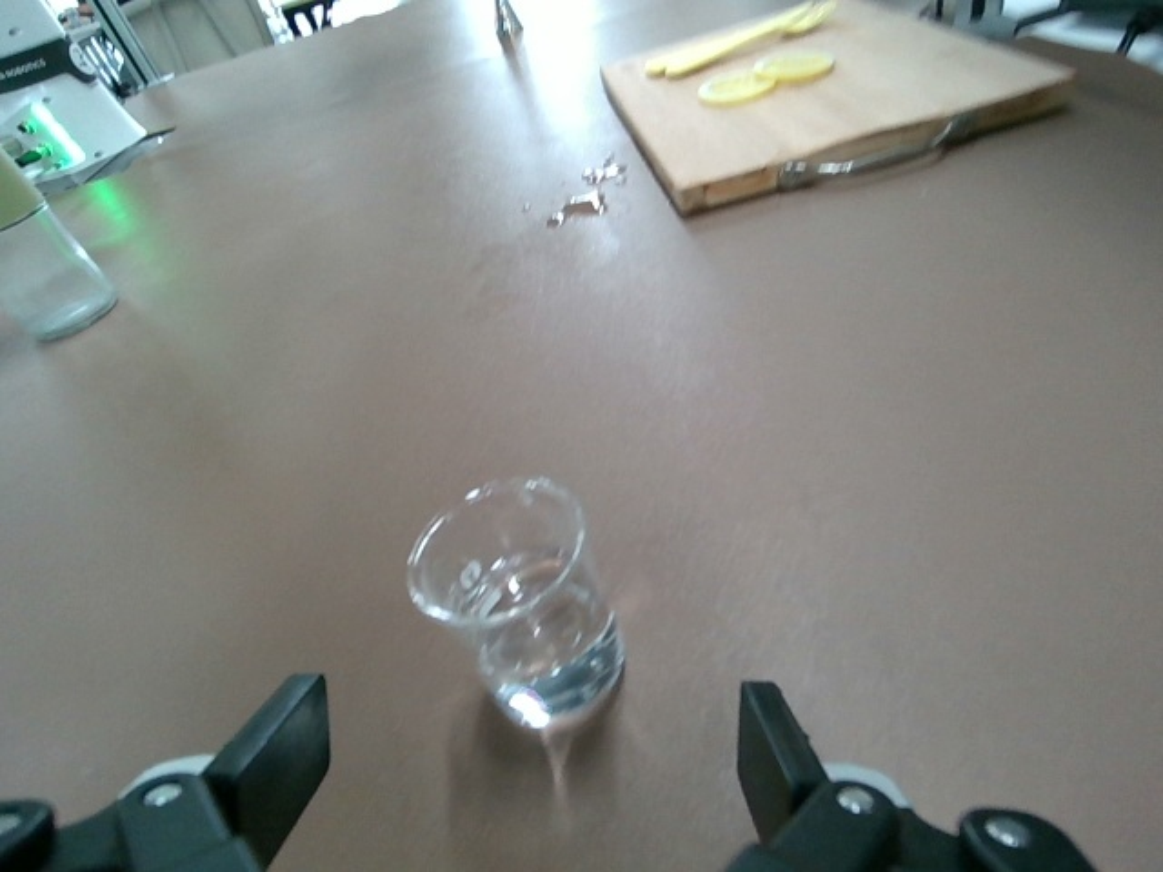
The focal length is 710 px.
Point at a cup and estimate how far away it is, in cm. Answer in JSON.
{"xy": [502, 573], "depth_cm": 21.2}
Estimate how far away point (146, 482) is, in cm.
35.7
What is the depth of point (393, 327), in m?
0.413
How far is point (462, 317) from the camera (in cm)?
40.2
